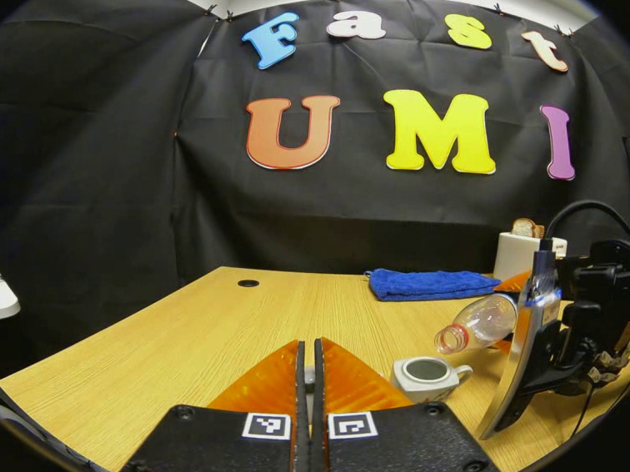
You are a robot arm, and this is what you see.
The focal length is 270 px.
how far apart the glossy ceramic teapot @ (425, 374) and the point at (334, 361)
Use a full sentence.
Measured point to point, the glossy ceramic teapot @ (425, 374) and the point at (334, 361) are 13.4 centimeters apart.
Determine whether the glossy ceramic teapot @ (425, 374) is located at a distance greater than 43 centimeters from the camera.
No
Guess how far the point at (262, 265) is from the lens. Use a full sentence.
The photo places the point at (262, 265) at a depth of 80.4 centimeters.
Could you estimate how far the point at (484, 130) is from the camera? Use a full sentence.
In camera coordinates, the point at (484, 130) has a depth of 64.1 centimeters.
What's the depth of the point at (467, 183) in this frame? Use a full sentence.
The point at (467, 183) lies at roughly 66.7 centimeters from the camera.
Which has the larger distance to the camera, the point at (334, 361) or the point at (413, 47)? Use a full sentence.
From the camera's viewpoint, the farther of the point at (334, 361) and the point at (413, 47) is the point at (413, 47).
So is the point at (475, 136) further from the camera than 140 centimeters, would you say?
No
